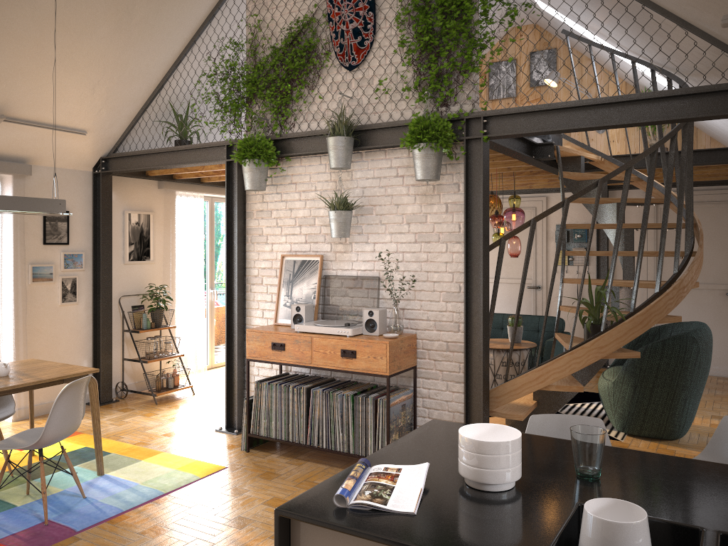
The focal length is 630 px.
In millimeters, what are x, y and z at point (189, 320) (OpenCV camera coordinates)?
(-2088, 886, 7537)

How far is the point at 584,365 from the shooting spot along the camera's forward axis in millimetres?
4249

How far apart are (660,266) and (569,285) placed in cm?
437

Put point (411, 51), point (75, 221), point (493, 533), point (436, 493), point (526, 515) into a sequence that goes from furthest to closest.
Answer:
point (75, 221) > point (411, 51) > point (436, 493) > point (526, 515) > point (493, 533)

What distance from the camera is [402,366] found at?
14.5 ft

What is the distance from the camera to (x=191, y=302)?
7530 millimetres

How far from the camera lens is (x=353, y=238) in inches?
194

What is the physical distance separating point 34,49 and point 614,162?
516 centimetres

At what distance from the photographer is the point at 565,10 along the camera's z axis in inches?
243

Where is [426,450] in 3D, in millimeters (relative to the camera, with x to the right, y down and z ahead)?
(210, 689, 2125)

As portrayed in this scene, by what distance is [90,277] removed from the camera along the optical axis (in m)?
6.45

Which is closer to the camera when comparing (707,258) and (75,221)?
(75,221)

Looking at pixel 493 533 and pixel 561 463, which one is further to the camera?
pixel 561 463

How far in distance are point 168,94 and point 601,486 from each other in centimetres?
532

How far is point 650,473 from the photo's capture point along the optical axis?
1.91 metres

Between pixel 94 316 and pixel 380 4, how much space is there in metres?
4.18

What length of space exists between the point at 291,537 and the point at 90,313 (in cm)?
543

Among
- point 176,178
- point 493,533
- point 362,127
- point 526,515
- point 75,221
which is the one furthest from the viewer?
point 176,178

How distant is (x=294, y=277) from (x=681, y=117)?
118 inches

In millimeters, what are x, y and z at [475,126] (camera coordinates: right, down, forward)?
(774, -830, 4382)

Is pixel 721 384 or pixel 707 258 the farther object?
pixel 707 258

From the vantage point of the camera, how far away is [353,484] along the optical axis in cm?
174

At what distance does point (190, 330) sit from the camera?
754 cm
